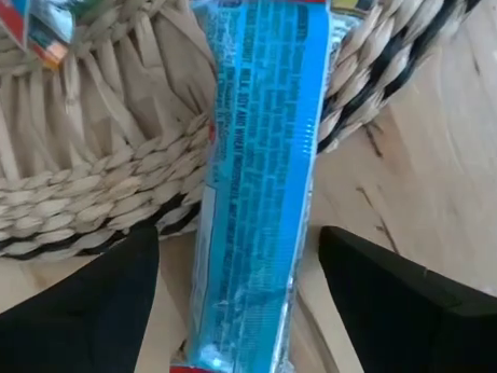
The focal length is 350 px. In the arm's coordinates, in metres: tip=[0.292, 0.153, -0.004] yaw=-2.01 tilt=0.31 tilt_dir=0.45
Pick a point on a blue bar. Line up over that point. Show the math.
Blue bar: at (258, 179)
Where the gripper would land: (242, 239)
Error right in the image ~ 0.006 m
Error up in the image ~ 0.022 m
Image right, in the arm's axes = (cos(yaw), sin(yaw)) = (cos(-2.01), sin(-2.01)) = (-0.425, -0.905)
Image up, in the arm's axes = (-sin(yaw), cos(yaw)) = (0.905, -0.425)
Move = error right * image right + error up * image up = 0.006 * (-0.425, -0.905) + 0.022 * (0.905, -0.425) = (0.017, -0.015) m
Target = tip + move = (0.292, 0.153) + (0.017, -0.015) = (0.309, 0.138) m
Distance to move = sqrt(0.017**2 + (-0.015)**2) = 0.023 m
Lined up before the move (within 0.02 m)? 0.023 >= 0.02, so no
